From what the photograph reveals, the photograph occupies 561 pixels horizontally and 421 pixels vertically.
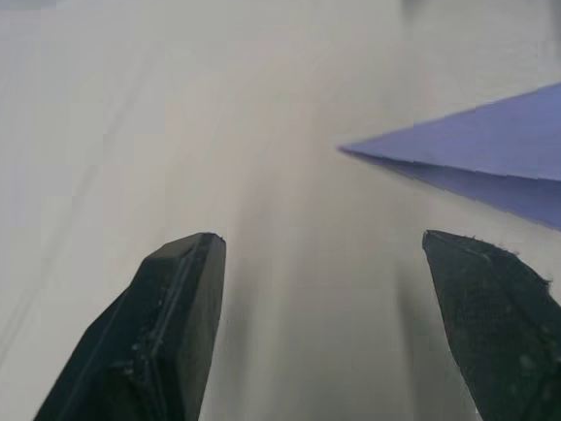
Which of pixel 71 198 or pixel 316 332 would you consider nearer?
pixel 316 332

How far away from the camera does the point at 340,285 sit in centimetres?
13.3

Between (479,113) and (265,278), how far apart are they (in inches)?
4.22

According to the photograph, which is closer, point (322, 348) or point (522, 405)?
point (522, 405)

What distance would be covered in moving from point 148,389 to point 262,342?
77 millimetres

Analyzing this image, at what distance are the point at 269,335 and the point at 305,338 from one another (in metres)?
0.013

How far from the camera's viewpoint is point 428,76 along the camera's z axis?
16.7 cm

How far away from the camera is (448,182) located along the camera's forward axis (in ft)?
0.463

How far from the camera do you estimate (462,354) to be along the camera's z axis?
7.7 cm

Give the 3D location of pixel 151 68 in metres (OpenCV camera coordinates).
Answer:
(-0.075, -0.083, 0.223)

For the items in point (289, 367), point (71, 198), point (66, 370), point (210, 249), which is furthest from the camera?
point (71, 198)

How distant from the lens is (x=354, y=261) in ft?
0.449

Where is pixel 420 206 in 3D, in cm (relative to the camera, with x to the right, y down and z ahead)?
(5.2, -0.2, 14.1)

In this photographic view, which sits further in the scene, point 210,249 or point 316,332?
point 316,332

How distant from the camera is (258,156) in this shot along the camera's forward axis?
0.170 metres

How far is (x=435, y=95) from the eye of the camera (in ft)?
0.527

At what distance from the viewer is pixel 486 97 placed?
0.154 metres

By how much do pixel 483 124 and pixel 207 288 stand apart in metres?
0.128

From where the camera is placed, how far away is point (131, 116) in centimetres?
20.5

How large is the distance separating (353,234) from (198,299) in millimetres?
84

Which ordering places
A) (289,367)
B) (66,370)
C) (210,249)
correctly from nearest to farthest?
1. (66,370)
2. (210,249)
3. (289,367)

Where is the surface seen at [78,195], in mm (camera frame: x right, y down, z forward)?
(-97, -7, 185)

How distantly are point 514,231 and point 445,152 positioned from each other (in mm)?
38
